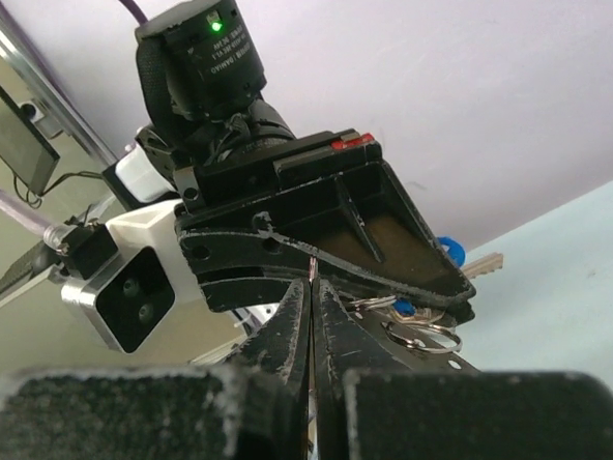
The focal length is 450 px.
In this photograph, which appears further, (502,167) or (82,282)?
(502,167)

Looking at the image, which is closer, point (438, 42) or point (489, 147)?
point (438, 42)

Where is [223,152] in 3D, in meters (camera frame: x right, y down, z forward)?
(-0.047, -0.044, 0.254)

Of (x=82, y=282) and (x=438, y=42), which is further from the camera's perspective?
(x=438, y=42)

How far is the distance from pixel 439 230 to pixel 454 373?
2.559 feet

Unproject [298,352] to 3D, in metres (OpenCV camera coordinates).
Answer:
(-0.001, 0.023, 0.084)

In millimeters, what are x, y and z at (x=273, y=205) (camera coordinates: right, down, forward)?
(-15, -11, 201)

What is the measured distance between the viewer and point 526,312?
536 millimetres

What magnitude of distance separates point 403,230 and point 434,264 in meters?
0.025

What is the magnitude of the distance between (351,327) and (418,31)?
65.2 cm

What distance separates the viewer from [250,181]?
0.684 ft

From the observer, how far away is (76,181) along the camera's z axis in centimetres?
80.3

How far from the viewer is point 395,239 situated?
18.7 cm

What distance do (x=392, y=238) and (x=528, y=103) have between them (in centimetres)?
60.5

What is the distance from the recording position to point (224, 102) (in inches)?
9.84

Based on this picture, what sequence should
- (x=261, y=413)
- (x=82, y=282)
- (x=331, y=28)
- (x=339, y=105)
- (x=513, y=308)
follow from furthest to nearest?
(x=339, y=105)
(x=331, y=28)
(x=513, y=308)
(x=82, y=282)
(x=261, y=413)

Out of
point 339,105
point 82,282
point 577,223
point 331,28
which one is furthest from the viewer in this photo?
point 339,105

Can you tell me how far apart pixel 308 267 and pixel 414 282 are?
1.75 inches

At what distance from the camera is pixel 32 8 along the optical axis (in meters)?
0.697

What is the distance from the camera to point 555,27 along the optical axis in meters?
0.624

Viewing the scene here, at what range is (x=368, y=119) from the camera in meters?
0.714

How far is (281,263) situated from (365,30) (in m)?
0.567

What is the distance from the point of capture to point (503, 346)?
0.514 meters
